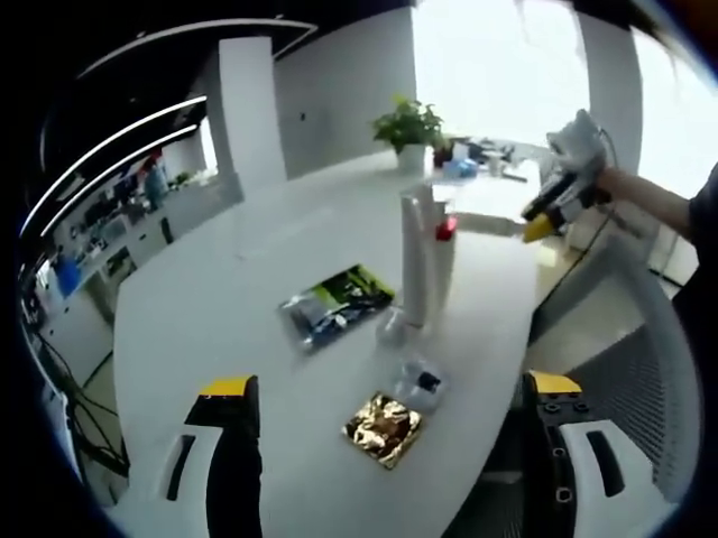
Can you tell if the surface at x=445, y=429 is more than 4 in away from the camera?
Yes.
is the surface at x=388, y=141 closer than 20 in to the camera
No.
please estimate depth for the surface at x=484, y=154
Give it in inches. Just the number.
42.2
